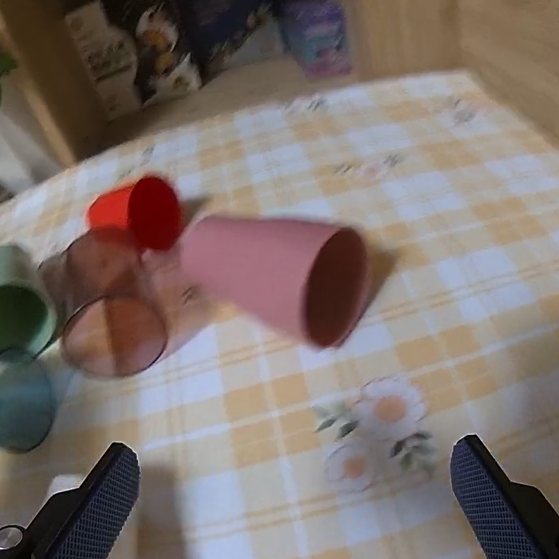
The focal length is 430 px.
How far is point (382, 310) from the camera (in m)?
0.266
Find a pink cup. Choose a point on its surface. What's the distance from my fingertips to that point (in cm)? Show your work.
Where the fingertips would meet: at (294, 454), depth: about 12.9 cm
Pink cup: at (285, 281), depth: about 21.2 cm
Ahead = object depth - fingertip depth = 21.2 - 12.9 = 8.3 cm
Right of the fingertips: about -0.4 cm
Down from the fingertips: about -6.3 cm
Distance = sqrt(ahead^2 + right^2 + down^2) = sqrt(8.3^2 + (-0.4)^2 + (-6.3)^2) = 10.4 cm
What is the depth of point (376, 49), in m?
0.444
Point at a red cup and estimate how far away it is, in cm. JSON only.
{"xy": [137, 212], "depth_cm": 30.7}
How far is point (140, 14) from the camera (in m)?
0.497
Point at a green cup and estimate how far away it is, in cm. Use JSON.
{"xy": [10, 305], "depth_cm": 31.2}
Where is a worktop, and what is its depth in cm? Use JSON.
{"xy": [472, 262], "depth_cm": 27.4}
